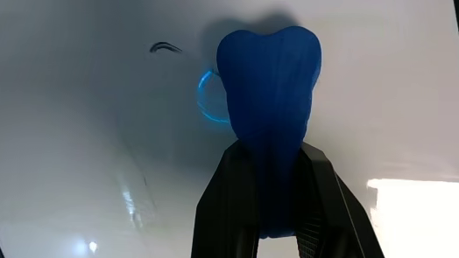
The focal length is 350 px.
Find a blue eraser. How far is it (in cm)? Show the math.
Pixel: (268, 72)
Opposite edges: (267, 35), (283, 236)
Size in the image = sqrt((283 - 267)**2 + (236 - 35)**2) = 202 px
Actual size ~ 7.2 cm
Depth = focal length * actual size / size in the image = 350 * 7.2 / 202 = 12.5 cm
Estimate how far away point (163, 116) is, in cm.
14.9
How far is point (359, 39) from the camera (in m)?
0.143
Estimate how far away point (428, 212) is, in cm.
17.4
